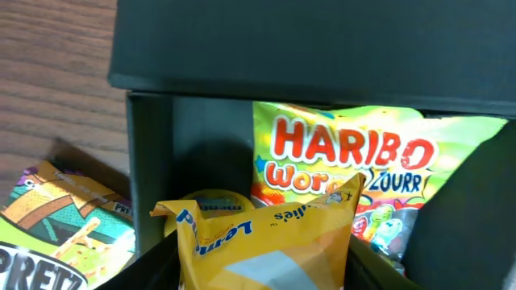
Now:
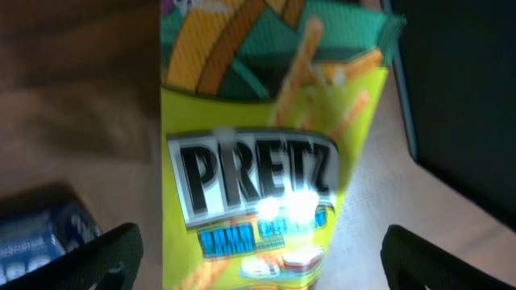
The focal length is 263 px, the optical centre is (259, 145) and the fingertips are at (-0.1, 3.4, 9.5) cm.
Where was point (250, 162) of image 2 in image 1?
[31, 270]
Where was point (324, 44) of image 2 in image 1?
[97, 230]
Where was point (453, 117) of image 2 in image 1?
out of view
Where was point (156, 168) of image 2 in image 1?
out of view
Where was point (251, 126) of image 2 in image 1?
[40, 252]
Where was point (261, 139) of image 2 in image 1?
[43, 260]
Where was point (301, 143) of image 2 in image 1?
[66, 272]
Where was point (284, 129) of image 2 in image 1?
[59, 261]
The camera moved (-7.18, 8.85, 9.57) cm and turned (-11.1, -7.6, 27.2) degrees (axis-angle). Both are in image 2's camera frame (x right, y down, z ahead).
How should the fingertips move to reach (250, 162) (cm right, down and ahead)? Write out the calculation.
Match in image 1: (31, 270)
Lens distortion: small
With the camera's turn undone = (31, 270) rotated by (11.1, 7.6, -27.2) degrees = (157, 273)
Disparity in y = 273 − 162 = 111 px
Pixels from centre = 273 − 145 = 128 px
Depth = (focal length × move down − pixels from centre × move ahead) ÷ disparity = (263 × 8.85 − 128 × 9.57) ÷ 111 = (2327.55 − 1224.96) ÷ 111 = 1102.59 ÷ 111 = 9.9 cm
Right of the camera = (x − centre x) × depth ÷ focal length = (250 − 259) × 9.9 ÷ 263 = -0.3 cm
Down from the camera = (y − centre y) × depth ÷ focal length = (162 − 145) × 9.9 ÷ 263 = 0.6 cm
Offset = (right, down, depth) − fingertips = (-0.3, 0.6, 9.9) − (-0.1, 3.4, 9.5) = (-0.2, -2.8, 0.4) cm
Would the fingertips close on that exact spot? no
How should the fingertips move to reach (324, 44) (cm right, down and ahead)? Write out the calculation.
Match in image 1: (97, 230)
Lens distortion: small
With the camera's turn undone = (97, 230) rotated by (11.1, 7.6, -27.2) degrees = (187, 224)
Disparity in y = 224 − 44 = 180 px
Pixels from centre = 224 − 145 = 79 px
Depth = (focal length × move down − pixels from centre × move ahead) ÷ disparity = (263 × 8.85 − 79 × 9.57) ÷ 180 = (2327.55 − 756.03) ÷ 180 = 1571.52 ÷ 180 = 8.7 cm
Right of the camera = (x − centre x) × depth ÷ focal length = (324 − 259) × 8.7 ÷ 263 = 2.2 cm
Down from the camera = (y − centre y) × depth ÷ focal length = (44 − 145) × 8.7 ÷ 263 = -3.3 cm
Offset = (right, down, depth) − fingertips = (2.2, -3.3, 8.7) − (-0.1, 3.4, 9.5) = (2.3, -6.7, -0.8) cm
Would the fingertips close on that exact spot? no
